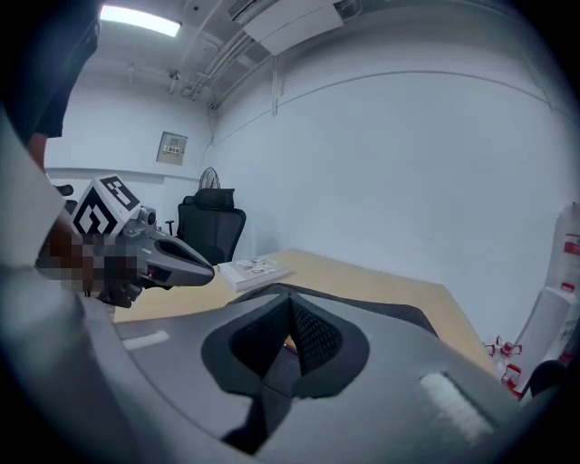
| camera proximity the spot at 208,299 vs the spot at 193,169 | spot at 208,299 |
| camera proximity the spot at 314,139 vs the spot at 403,167 | spot at 403,167 |
| camera proximity the spot at 205,208 vs the spot at 235,105 | spot at 205,208 |
